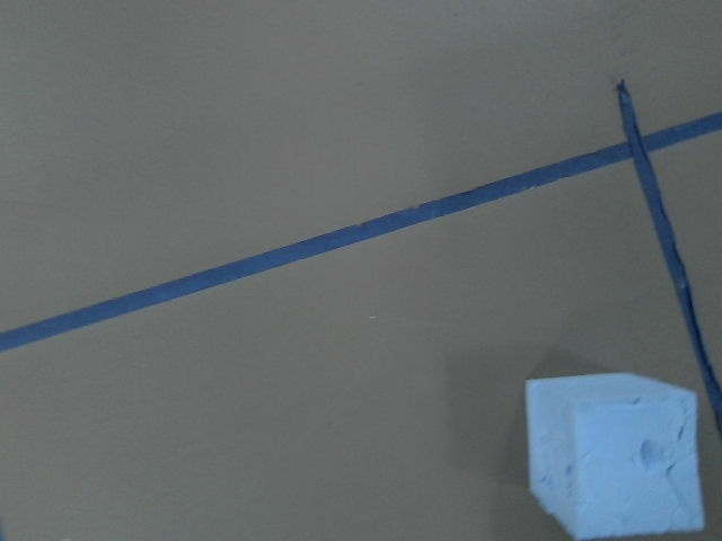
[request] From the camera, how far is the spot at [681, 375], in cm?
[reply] 31.2cm
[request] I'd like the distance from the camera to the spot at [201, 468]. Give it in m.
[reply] 0.305m
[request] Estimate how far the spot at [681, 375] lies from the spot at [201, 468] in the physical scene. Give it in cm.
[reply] 28.9cm
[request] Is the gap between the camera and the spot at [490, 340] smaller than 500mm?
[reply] yes
